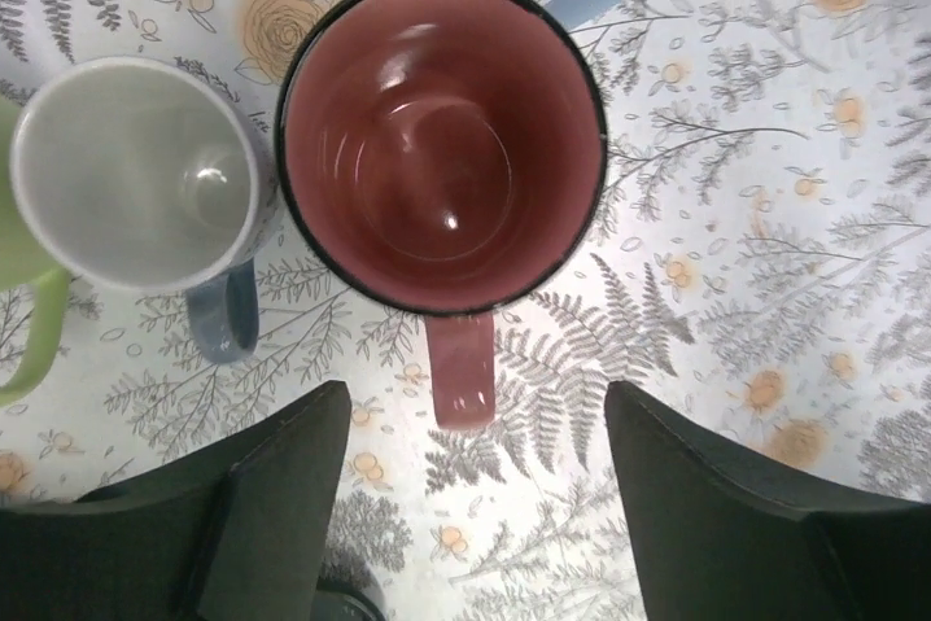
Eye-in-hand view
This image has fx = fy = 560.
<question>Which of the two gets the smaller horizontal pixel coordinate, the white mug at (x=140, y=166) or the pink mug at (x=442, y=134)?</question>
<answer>the white mug</answer>
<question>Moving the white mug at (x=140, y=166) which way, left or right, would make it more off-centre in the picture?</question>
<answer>left</answer>
